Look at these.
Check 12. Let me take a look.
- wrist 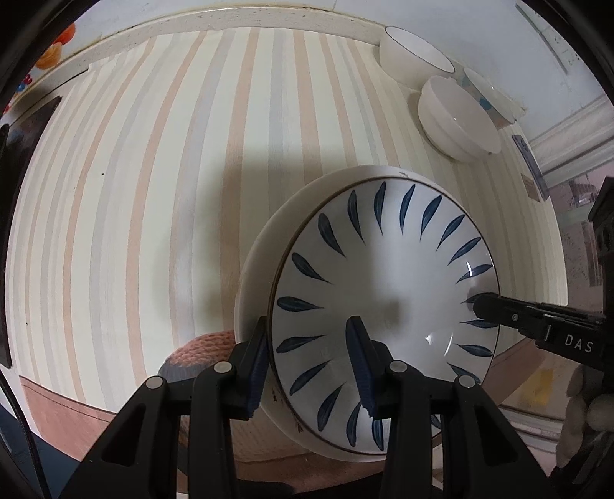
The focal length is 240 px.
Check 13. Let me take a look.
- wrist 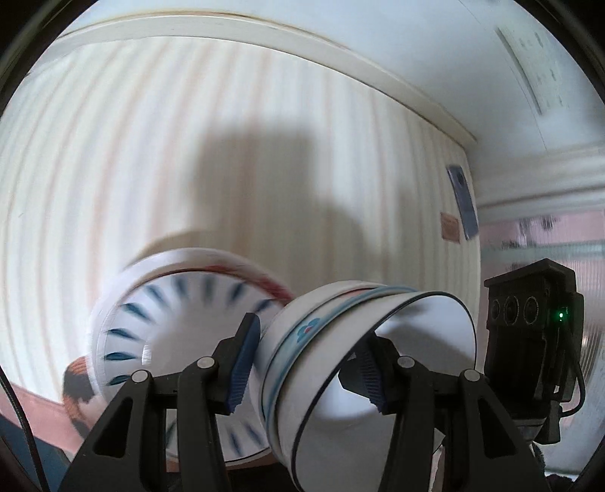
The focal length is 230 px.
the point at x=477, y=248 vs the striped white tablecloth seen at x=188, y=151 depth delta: 233 mm
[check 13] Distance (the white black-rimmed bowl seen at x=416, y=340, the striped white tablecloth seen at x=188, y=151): 247 mm
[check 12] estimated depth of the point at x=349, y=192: 131 mm
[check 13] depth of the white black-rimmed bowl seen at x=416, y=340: 134 mm
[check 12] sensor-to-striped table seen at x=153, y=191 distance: 151 mm
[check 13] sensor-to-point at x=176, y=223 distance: 181 mm
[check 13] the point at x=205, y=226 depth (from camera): 193 mm
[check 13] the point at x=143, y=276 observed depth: 139 mm
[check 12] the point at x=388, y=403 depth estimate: 62 mm
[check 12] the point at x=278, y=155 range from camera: 178 mm
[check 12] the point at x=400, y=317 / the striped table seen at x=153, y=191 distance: 209 mm
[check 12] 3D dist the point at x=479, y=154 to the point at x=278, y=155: 205 mm
